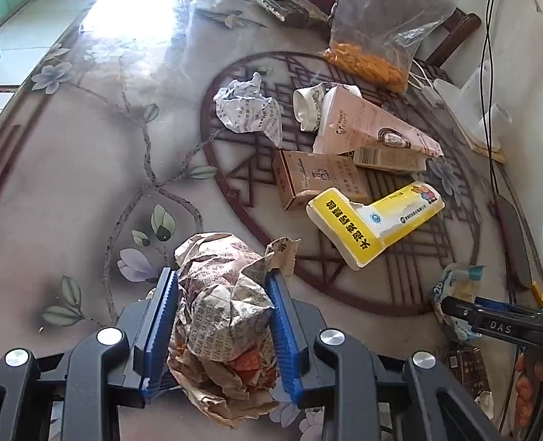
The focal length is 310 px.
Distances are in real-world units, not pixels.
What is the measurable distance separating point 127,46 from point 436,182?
48.4cm

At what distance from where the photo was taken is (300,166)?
299 millimetres

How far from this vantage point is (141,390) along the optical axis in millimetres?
62

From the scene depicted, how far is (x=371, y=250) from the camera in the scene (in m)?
0.24

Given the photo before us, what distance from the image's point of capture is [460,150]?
50.3 cm

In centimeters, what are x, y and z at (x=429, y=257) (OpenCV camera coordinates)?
(18.7, 4.5, 33.4)

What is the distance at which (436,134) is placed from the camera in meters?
0.50

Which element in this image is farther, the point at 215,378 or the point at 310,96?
the point at 310,96

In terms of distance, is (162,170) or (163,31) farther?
(163,31)

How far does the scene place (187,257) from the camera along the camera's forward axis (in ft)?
0.40

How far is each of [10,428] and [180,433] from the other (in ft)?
0.57

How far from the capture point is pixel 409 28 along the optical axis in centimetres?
42.4

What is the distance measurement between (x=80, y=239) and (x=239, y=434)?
19.4 cm

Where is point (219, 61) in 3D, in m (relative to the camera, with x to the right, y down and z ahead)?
(-0.067, -0.221, 0.391)

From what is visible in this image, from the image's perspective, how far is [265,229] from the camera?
0.913 feet

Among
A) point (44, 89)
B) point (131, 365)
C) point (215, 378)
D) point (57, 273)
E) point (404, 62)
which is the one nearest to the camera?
point (131, 365)

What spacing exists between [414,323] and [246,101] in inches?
10.95
